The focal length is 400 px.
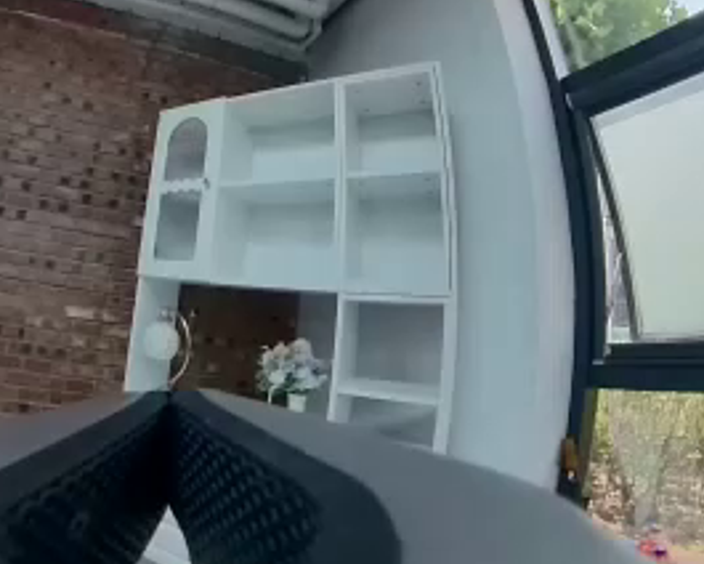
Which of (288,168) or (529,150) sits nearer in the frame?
(529,150)

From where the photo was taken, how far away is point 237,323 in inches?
67.38

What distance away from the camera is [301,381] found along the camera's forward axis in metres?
1.112

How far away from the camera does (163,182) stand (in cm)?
121.8

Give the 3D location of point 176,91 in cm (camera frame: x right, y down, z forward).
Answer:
(-73.1, -84.6, 152.5)

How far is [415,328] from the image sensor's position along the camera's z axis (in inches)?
52.15

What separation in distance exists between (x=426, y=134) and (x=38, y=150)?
4.645ft

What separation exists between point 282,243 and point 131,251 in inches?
23.92

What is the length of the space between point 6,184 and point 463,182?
159.1cm

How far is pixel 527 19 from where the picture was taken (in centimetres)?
129.1

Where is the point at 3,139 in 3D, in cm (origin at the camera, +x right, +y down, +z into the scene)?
(-125.9, -50.4, 102.9)

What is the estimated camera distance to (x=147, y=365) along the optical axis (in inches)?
47.41

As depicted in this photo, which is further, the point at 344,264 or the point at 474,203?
the point at 474,203

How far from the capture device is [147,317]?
1.212 m

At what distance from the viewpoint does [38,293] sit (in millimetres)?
1149

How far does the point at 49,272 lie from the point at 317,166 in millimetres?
1056

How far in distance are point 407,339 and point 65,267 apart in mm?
1219

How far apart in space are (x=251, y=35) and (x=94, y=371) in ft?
5.536

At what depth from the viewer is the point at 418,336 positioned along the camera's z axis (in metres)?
1.322

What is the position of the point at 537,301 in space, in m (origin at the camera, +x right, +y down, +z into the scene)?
(0.476, 0.059, 1.098)
